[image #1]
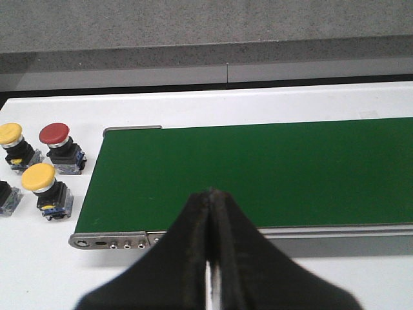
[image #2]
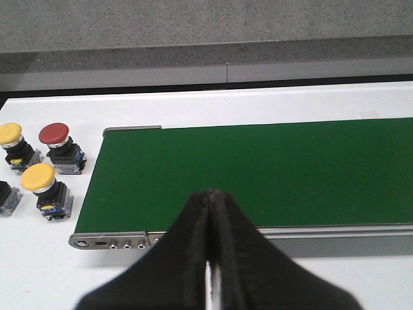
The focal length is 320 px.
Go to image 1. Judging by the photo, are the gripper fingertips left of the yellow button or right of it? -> right
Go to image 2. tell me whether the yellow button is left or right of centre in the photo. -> left
